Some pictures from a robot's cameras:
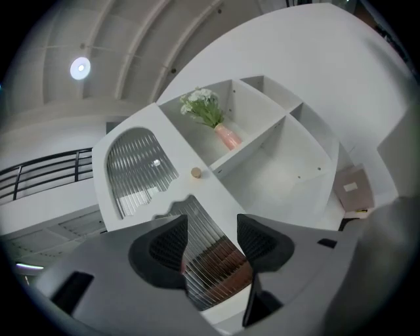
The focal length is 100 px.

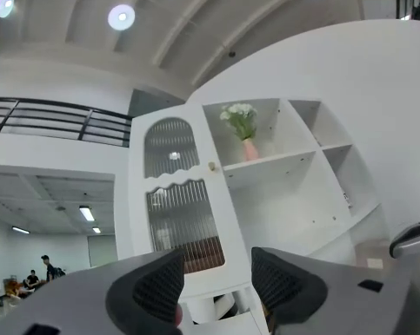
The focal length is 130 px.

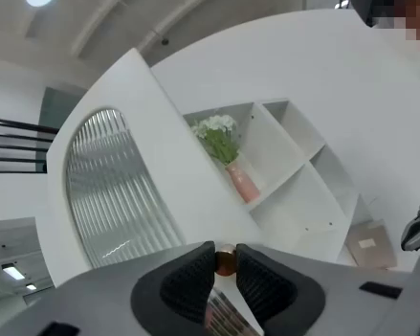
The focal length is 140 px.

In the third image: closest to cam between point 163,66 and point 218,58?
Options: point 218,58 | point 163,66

point 218,58

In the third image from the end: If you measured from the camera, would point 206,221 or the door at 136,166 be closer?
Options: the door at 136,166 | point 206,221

point 206,221

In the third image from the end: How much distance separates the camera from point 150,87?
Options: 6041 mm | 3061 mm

3061 mm

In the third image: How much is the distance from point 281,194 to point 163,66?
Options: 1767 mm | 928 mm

1767 mm

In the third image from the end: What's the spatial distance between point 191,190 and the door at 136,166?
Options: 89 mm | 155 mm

155 mm

